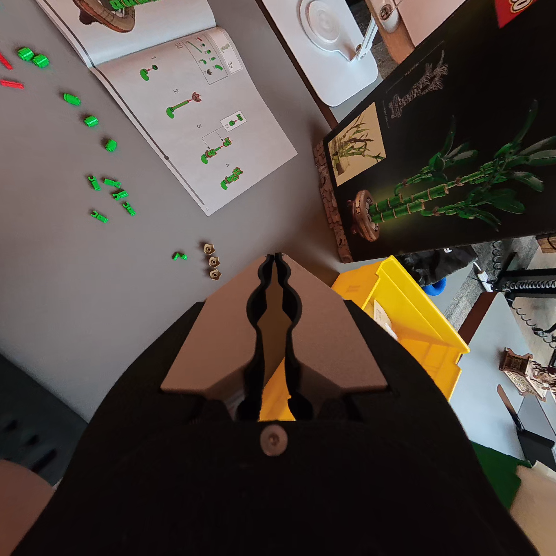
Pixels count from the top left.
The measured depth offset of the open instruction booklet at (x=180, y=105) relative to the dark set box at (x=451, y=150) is 7.3 centimetres.
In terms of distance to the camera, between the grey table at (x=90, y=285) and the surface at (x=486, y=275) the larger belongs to the surface at (x=486, y=275).
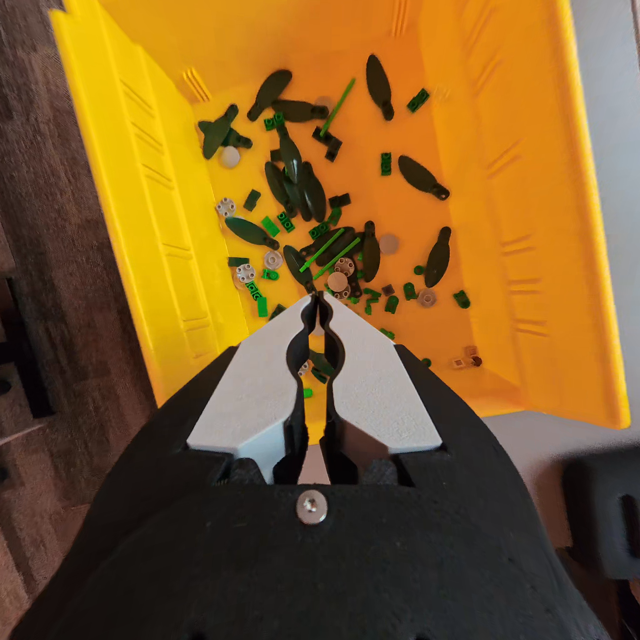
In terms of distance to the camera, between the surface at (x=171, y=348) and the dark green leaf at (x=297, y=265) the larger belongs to the dark green leaf at (x=297, y=265).
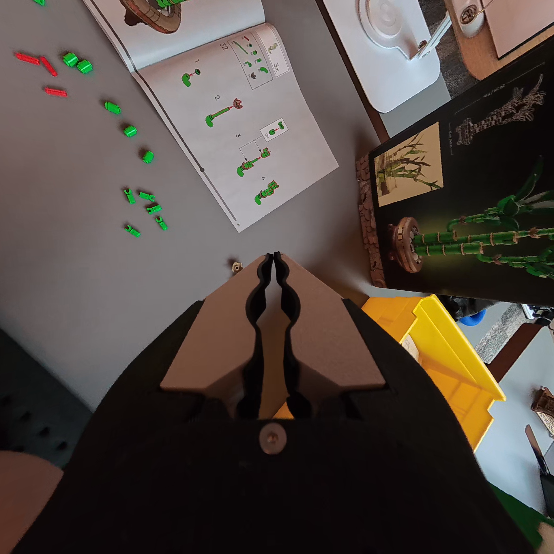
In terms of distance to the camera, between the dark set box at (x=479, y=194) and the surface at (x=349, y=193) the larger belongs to the surface at (x=349, y=193).
